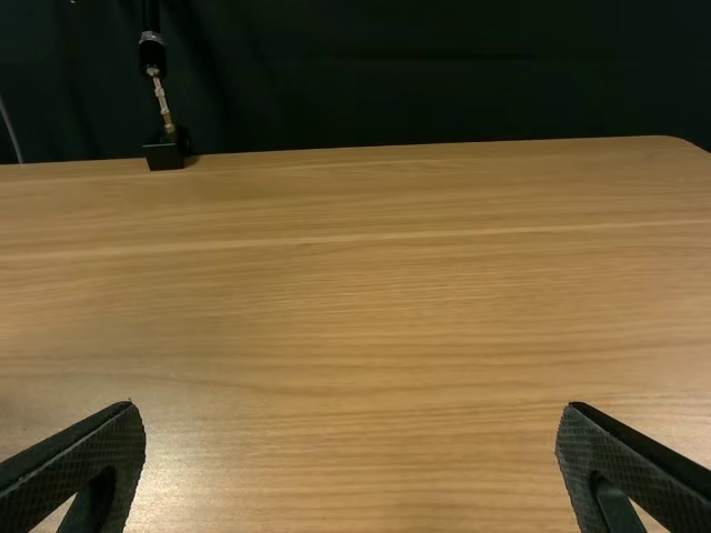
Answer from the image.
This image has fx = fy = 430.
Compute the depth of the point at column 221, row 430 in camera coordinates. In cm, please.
about 25.6 centimeters
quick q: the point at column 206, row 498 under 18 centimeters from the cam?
no
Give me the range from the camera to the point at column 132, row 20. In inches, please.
about 24.3 inches
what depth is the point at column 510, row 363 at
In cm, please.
about 28.7 centimeters
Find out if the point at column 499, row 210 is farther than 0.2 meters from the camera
yes
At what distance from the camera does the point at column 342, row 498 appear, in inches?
about 8.7 inches
